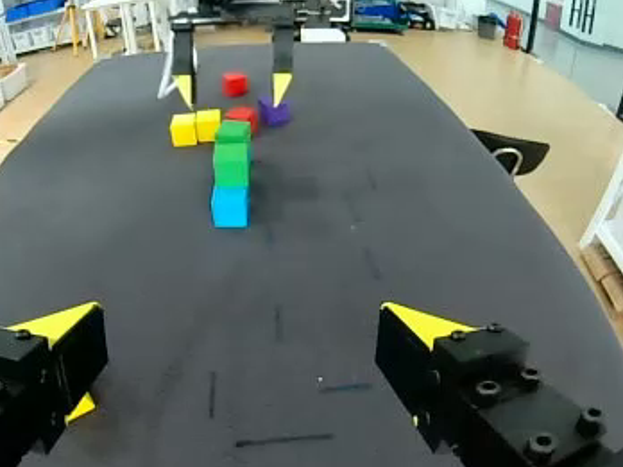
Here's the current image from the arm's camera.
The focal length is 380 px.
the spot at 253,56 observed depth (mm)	708
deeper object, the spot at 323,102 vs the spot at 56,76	spot at 56,76
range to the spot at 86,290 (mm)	274
